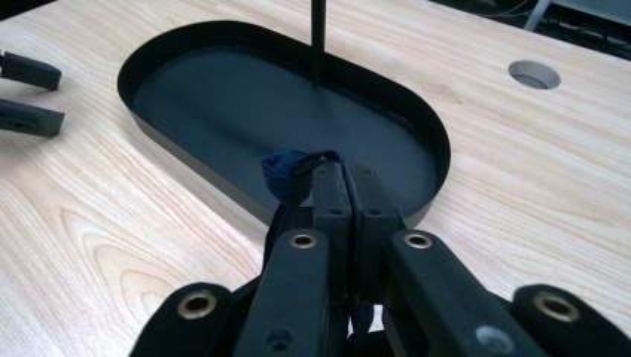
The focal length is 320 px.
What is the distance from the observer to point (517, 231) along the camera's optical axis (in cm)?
21.9

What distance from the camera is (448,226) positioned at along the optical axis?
0.222 m

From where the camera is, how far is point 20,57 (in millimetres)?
281

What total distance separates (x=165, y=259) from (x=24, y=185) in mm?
137

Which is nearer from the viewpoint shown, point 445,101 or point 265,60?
point 445,101

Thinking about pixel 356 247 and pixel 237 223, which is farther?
pixel 237 223

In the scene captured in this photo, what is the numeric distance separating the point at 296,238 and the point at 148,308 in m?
0.162

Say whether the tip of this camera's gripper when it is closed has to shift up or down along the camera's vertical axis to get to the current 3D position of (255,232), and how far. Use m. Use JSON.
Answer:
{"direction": "down", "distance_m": 0.028}

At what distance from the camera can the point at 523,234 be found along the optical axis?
0.716 ft

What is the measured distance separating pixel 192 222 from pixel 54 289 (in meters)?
0.088

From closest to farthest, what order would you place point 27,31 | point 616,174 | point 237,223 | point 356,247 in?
point 356,247, point 237,223, point 616,174, point 27,31

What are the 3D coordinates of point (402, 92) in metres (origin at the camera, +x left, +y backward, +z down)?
(-0.072, -0.264, -0.071)

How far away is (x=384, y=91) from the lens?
0.901 ft

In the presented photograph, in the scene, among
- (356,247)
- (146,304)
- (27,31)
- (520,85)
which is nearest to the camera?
(356,247)

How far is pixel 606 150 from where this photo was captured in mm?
265

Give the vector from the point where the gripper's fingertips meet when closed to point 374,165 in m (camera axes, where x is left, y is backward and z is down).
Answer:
(-0.038, -0.138, -0.019)

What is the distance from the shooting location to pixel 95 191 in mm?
240

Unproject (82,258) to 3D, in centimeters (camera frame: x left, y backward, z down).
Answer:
(15.1, -20.8, 5.1)

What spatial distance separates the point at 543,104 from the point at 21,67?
0.474 m

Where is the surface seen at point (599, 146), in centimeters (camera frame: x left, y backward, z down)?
(-23.9, -26.8, -2.8)

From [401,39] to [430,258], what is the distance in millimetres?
354

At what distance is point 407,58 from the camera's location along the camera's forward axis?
342 mm

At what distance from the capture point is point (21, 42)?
14.25 inches

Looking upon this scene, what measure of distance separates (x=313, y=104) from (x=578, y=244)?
0.224m

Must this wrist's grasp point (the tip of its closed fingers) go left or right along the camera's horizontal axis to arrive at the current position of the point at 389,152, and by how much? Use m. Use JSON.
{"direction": "right", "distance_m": 0.051}

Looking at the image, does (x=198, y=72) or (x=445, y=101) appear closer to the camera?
(x=445, y=101)

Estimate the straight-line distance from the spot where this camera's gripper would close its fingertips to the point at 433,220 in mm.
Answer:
136
